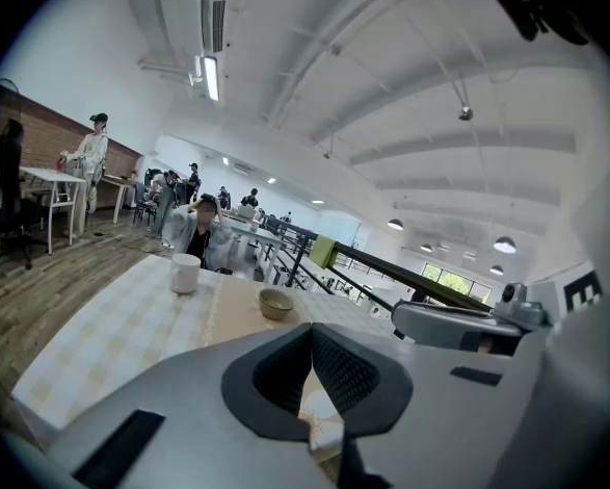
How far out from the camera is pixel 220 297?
0.424m

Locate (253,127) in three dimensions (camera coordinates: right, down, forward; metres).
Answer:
(-1.370, -3.078, 3.484)

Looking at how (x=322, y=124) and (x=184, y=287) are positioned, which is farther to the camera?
(x=322, y=124)

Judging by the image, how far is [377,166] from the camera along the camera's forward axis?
4.205m

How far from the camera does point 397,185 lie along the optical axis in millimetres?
4495

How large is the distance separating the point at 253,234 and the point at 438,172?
4.528m

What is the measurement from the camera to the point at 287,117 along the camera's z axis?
3.234m

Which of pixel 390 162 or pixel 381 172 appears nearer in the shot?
pixel 390 162

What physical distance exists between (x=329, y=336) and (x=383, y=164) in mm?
5060

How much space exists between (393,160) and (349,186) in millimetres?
1650

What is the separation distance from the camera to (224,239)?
133.1 centimetres

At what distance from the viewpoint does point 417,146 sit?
2.671 m

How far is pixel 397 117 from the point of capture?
2.240 meters

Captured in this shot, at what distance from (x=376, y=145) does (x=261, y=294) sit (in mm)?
4428

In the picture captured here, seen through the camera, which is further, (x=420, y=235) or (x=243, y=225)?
(x=420, y=235)

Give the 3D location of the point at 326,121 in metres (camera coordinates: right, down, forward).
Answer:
(0.492, -2.864, 3.091)

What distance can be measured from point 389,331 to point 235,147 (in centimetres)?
462.5

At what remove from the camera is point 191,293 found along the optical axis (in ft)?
1.219

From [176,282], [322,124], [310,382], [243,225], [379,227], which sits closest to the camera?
[310,382]

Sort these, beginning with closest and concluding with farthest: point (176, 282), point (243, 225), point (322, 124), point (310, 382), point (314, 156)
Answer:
point (310, 382), point (176, 282), point (243, 225), point (322, 124), point (314, 156)

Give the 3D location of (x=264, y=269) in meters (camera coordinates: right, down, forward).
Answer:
(-0.695, 0.435, 2.618)

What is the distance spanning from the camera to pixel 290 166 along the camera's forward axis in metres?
4.159

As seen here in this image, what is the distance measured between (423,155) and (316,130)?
2.703 metres
